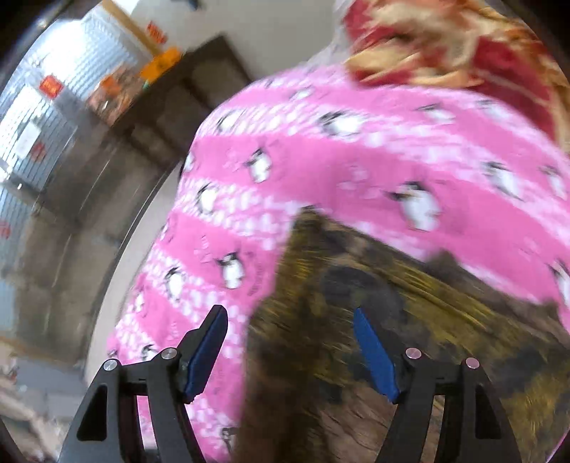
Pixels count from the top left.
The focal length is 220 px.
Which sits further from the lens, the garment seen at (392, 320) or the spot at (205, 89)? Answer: spot at (205, 89)
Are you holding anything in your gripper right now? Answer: No, the gripper's fingers are apart and nothing is held between them.
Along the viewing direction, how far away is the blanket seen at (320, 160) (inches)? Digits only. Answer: 8.5
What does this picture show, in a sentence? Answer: Two black gripper fingers are poised over a dark cloth with a gold pattern, which lies on a pink fabric printed with penguins.
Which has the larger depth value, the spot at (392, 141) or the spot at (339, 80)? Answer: spot at (339, 80)
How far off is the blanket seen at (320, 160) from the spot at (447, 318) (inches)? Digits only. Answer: 7.7
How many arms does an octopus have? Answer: An octopus has eight arms.
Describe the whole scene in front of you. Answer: A bright pink fabric printed with penguins is spread over a surface, with a dark brown or black cloth with a gold pattern lying on top of it. A red and gold cloth is bunched up at the top right, and the left side shows a blurry floor area with some furniture and small orange items. Two dark gripper fingers reach in from the bottom.
